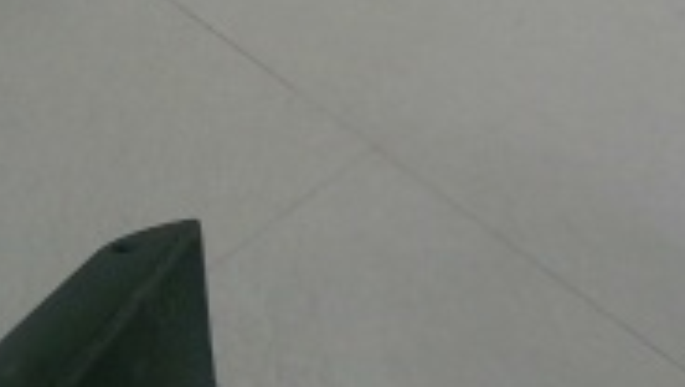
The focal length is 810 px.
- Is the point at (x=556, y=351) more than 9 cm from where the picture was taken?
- Yes.
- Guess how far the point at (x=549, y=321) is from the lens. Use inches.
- From the lens, the point at (x=549, y=321) is about 6.3 in away.
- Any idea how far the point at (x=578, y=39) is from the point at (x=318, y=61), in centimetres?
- Between the point at (x=578, y=39) and the point at (x=318, y=61), the distance is 7.0 cm.
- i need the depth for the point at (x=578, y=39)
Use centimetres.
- In this image, the depth of the point at (x=578, y=39) is roughly 21.5 cm.
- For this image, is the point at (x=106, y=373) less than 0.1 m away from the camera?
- Yes.
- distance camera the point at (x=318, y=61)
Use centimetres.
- The estimated depth of the point at (x=318, y=61) from the camera is 21.2 cm.
